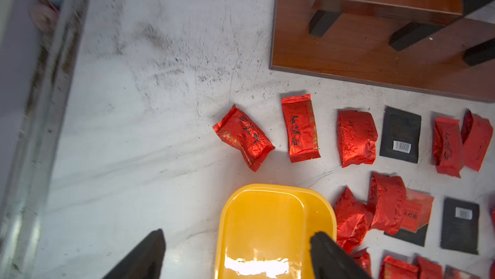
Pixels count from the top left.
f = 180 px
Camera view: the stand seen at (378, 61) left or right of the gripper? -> Right.
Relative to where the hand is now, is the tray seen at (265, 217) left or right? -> Right.
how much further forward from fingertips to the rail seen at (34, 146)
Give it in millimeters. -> 197 millimeters.
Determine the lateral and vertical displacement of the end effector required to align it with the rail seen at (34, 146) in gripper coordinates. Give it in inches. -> Left by 13.1 inches and down by 2.3 inches.
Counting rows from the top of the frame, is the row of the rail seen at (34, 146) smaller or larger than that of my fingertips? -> Smaller.
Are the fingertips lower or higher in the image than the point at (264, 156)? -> Lower.
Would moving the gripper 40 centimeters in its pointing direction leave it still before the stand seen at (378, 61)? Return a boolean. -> False
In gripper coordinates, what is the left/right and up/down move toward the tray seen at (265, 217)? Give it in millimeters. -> Right by 44 millimeters and down by 163 millimeters.
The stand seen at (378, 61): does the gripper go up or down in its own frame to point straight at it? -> Up.
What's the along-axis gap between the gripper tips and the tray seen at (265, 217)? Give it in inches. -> 6.2 inches.
